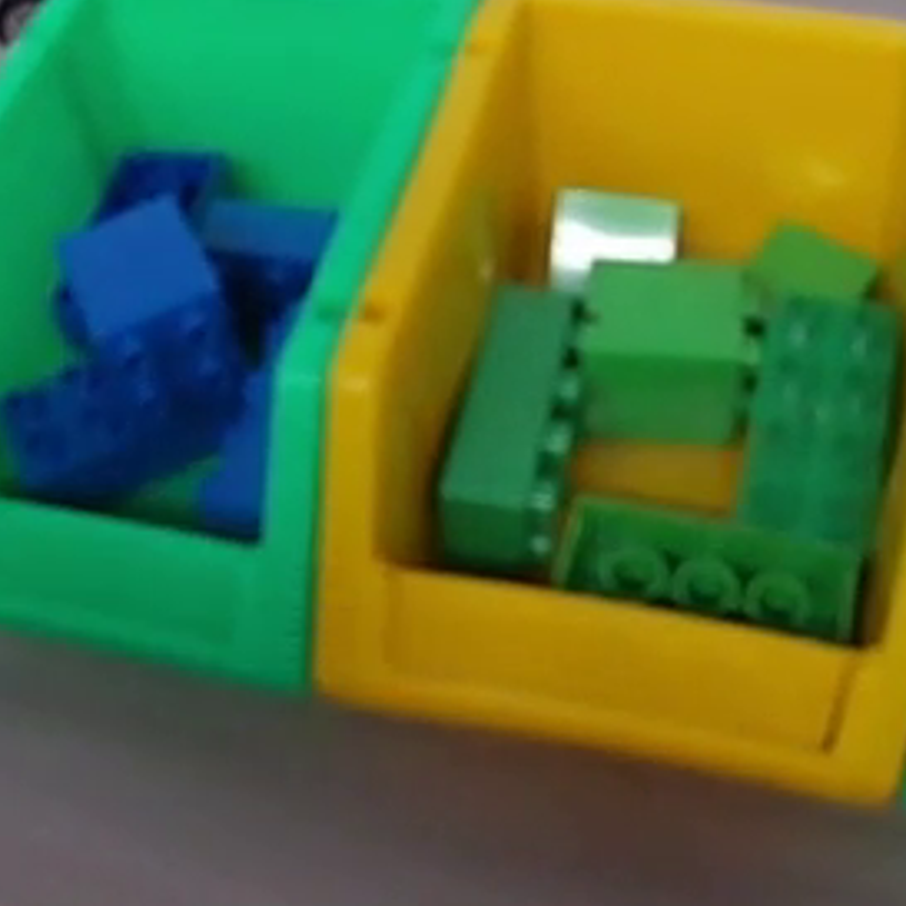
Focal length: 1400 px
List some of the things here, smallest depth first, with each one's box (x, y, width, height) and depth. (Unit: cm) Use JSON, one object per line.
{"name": "green toy brick", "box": [554, 498, 309, 143], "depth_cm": 29.0}
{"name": "green toy brick", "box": [435, 285, 146, 289], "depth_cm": 29.4}
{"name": "green toy brick", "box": [737, 299, 166, 252], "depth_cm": 29.7}
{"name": "blue toy brick", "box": [196, 368, 76, 173], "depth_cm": 30.5}
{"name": "green toy brick", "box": [577, 259, 186, 186], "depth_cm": 30.8}
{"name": "blue toy brick", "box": [60, 196, 166, 149], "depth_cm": 32.5}
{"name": "green toy brick", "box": [750, 222, 129, 80], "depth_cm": 34.0}
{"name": "blue toy brick", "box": [199, 199, 140, 133], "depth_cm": 35.1}
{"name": "blue toy brick", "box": [93, 149, 136, 73], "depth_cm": 39.4}

